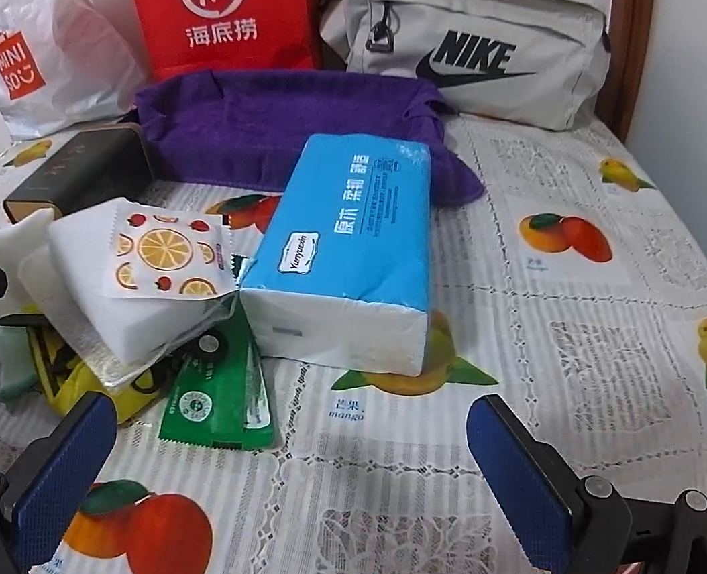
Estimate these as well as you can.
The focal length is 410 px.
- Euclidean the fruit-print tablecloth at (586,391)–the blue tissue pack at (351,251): 15.6cm.
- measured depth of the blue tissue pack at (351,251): 19.5cm.
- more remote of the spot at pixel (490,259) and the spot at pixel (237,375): The spot at pixel (490,259).
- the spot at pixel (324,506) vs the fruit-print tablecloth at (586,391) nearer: The spot at pixel (324,506).
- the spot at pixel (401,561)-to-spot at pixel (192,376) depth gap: 4.6cm.
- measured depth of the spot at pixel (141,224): 18.5cm.
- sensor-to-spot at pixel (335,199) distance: 22.3cm.
